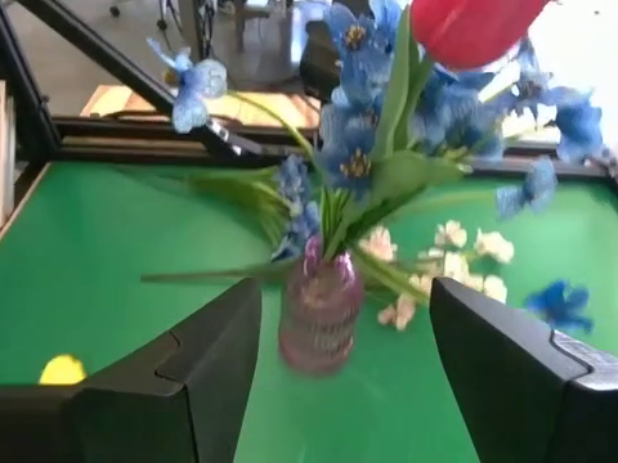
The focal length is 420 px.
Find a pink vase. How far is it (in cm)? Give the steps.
Position in the image: (323, 295)
Endpoints: (282, 299), (356, 316)
Span in pixels = sqrt((356 - 282)^2 + (316 - 299)^2) = 76 px
Actual span: about 5.5 cm
Distance = focal length * actual span / span in pixels = 420 * 5.5 / 76 = 30.4 cm
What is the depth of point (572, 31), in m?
3.15
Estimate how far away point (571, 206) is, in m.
0.52
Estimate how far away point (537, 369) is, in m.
0.06
